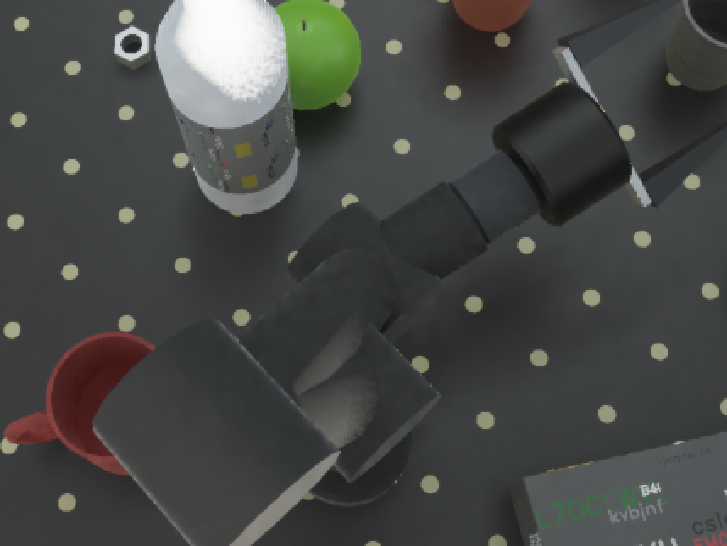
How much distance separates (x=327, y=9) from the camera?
2.550 feet

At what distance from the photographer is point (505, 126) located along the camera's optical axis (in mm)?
645

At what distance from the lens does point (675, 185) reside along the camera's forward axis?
2.210 ft

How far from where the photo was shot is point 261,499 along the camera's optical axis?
381mm

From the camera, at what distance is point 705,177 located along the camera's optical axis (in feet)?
2.68

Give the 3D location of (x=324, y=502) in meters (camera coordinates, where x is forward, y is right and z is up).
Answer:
(0.744, -0.026, -0.155)

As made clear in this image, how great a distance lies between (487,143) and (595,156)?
0.20 metres

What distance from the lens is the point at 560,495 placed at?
688 millimetres

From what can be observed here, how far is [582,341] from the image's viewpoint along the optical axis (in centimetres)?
78.0

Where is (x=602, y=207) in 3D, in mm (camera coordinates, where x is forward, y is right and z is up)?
(809, 171, 47)

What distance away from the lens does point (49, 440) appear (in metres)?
0.73

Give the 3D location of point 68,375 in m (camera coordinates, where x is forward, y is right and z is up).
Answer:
(0.713, -0.194, -0.067)

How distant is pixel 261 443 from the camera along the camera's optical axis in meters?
0.39
